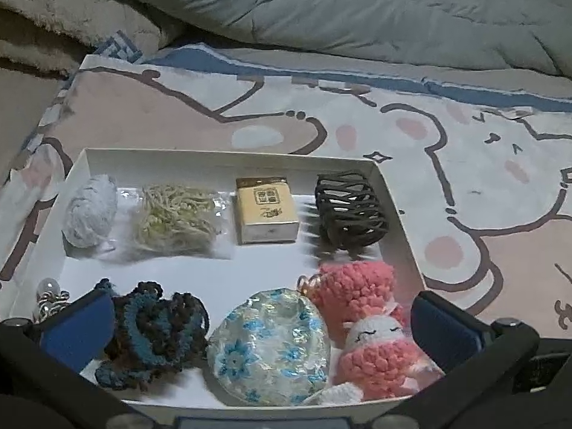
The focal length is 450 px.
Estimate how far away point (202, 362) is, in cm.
32.6
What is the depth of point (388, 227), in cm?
39.8
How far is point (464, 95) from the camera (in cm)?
71.4
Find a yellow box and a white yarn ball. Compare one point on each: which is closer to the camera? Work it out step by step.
Yellow box: pixel (266, 217), depth ~ 42.4 cm
White yarn ball: pixel (91, 211), depth ~ 38.3 cm
Comparison: 38.3 < 42.4
Answer: white yarn ball
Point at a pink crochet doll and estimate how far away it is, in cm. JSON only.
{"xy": [369, 322], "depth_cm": 31.3}
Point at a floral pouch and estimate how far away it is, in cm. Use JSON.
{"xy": [269, 346], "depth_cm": 31.0}
